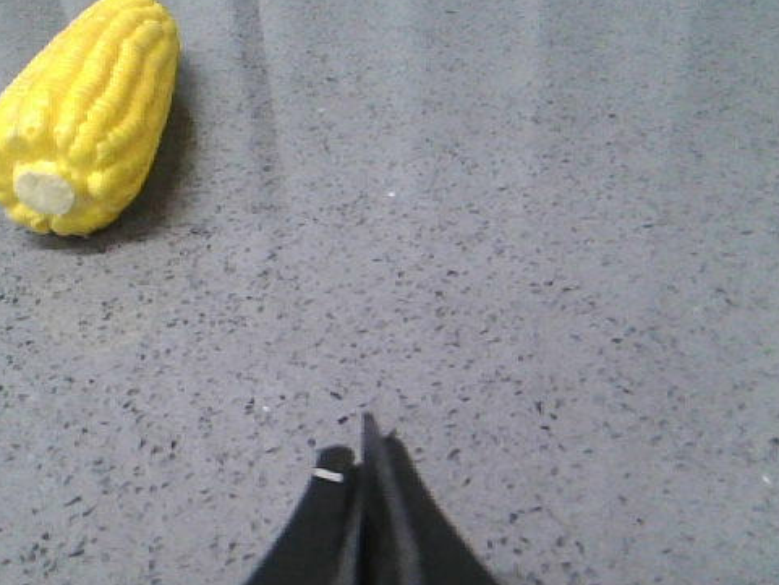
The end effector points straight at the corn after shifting 3.5 inches to the left and 1.0 inches up.
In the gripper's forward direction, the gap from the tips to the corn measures 5.6 inches.
